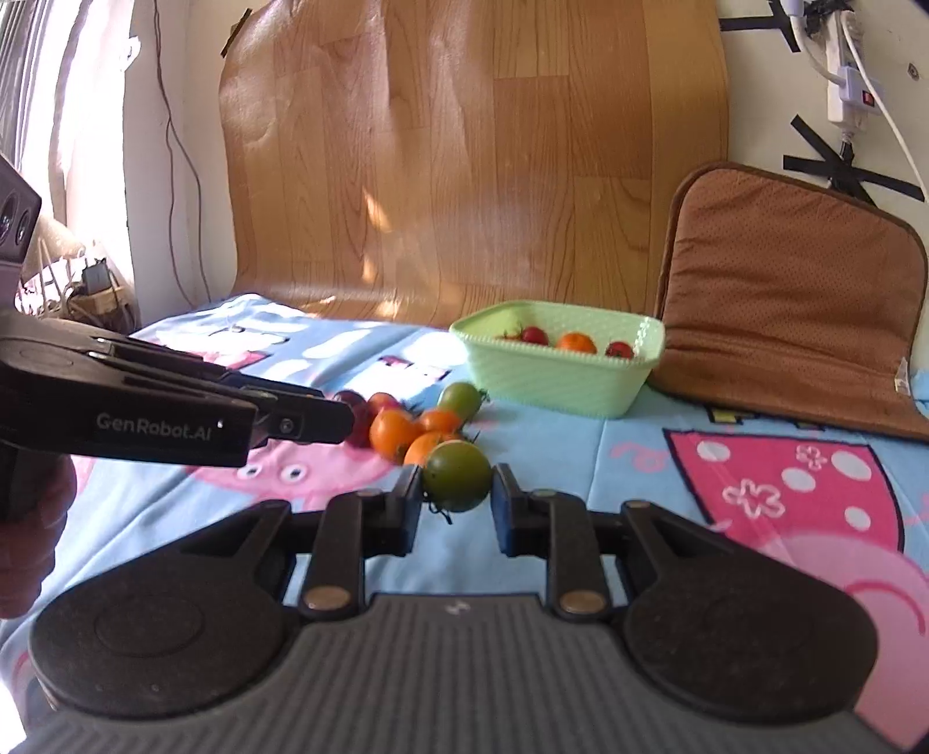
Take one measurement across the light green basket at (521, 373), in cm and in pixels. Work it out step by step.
Physical span ≈ 14.5 cm
Opposite edges: (463, 343), (650, 370)
Span in pixels = √((650 − 463)² + (370 − 343)²) = 189 px
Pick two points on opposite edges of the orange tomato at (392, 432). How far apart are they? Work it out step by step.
Physical span ≈ 3.2 cm
Opposite edges: (378, 454), (407, 413)
Span in pixels = √((407 − 378)² + (454 − 413)²) = 50 px
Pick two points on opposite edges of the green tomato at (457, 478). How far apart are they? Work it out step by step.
Physical span ≈ 2.4 cm
Opposite edges: (457, 440), (457, 512)
Span in pixels = 512 − 440 = 72 px
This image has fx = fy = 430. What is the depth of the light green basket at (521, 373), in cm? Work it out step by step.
Distance = focal length × physical span / span in pixels = 430 × 14.5 / 189 = 33.0 cm
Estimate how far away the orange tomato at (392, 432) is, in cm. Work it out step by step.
Distance = focal length × physical span / span in pixels = 430 × 3.2 / 50 = 27.5 cm
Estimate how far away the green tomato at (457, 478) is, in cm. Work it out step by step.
Distance = focal length × physical span / span in pixels = 430 × 2.4 / 72 = 14.3 cm
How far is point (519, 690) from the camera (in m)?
0.04
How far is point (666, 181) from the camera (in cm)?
40.3
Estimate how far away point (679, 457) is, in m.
0.26
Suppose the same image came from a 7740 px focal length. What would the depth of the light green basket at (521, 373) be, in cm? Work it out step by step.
Distance = focal length × physical span / span in pixels = 7740 × 14.5 / 189 = 593.8 cm
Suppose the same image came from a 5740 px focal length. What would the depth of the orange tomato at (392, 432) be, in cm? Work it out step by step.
Distance = focal length × physical span / span in pixels = 5740 × 3.2 / 50 = 367.4 cm
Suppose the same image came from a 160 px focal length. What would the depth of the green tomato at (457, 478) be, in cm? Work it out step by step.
Distance = focal length × physical span / span in pixels = 160 × 2.4 / 72 = 5.3 cm
